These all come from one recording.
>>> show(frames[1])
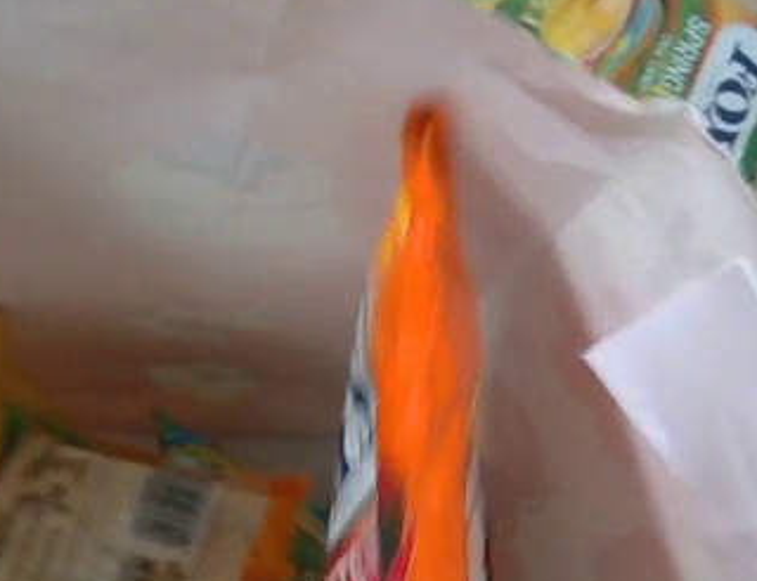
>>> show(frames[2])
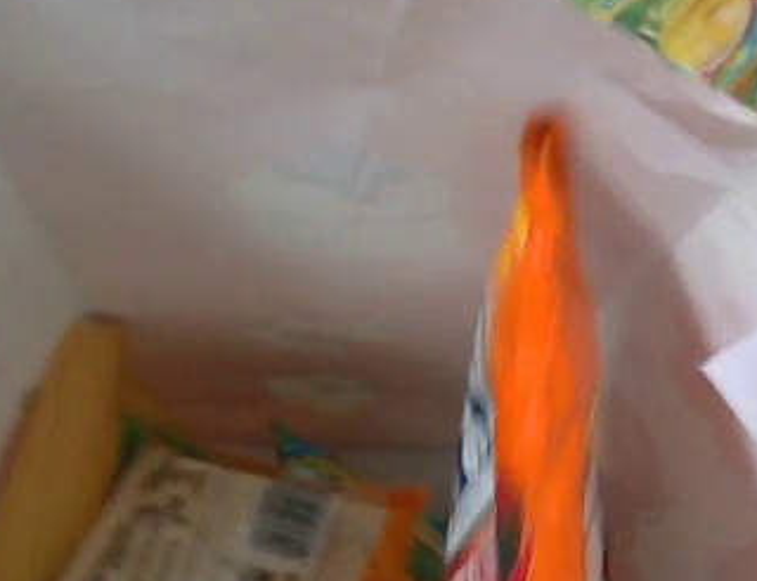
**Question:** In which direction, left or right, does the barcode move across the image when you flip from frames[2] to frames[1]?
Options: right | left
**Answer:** left

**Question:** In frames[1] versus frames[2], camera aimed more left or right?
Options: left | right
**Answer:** right

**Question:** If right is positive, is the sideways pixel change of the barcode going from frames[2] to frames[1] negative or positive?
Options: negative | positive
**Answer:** negative

